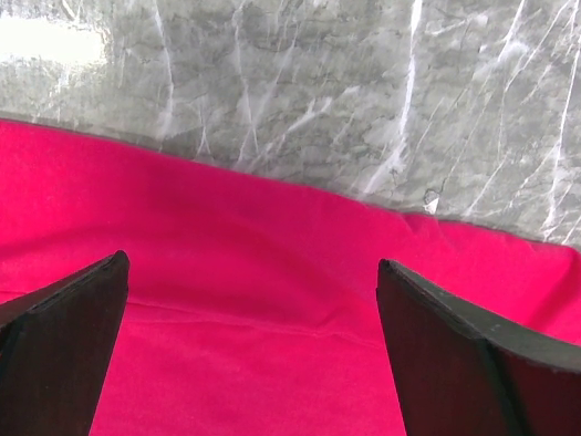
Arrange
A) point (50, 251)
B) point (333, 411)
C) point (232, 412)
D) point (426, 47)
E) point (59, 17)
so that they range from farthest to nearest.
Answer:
point (333, 411)
point (232, 412)
point (426, 47)
point (50, 251)
point (59, 17)

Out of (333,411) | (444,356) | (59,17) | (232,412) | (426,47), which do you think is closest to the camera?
(444,356)

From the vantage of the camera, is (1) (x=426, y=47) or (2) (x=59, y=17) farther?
(1) (x=426, y=47)

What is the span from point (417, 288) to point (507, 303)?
21.5cm

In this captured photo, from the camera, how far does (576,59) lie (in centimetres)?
25.5

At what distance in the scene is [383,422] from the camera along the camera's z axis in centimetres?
30.4

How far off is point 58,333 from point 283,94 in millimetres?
150

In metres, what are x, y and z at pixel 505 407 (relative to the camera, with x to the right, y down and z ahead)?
(0.034, 0.030, 0.070)

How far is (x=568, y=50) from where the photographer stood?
25.2 cm

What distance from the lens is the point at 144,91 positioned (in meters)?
0.189

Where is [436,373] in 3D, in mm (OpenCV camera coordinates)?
(33, 35, 98)

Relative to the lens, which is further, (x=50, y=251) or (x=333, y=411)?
(x=333, y=411)

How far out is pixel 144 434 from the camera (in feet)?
0.816

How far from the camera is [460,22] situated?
0.226 metres

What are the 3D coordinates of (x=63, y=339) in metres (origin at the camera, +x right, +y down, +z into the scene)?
(-0.055, 0.029, 0.101)

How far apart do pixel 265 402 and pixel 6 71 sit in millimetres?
223

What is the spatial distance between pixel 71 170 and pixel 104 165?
0.047ft

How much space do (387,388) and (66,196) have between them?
0.233 m

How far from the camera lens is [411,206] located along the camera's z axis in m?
0.254

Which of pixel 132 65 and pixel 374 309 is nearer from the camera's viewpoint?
pixel 132 65

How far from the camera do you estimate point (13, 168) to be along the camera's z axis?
0.593 feet

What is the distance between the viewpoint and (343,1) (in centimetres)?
20.4

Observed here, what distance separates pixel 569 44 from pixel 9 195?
30.3 cm
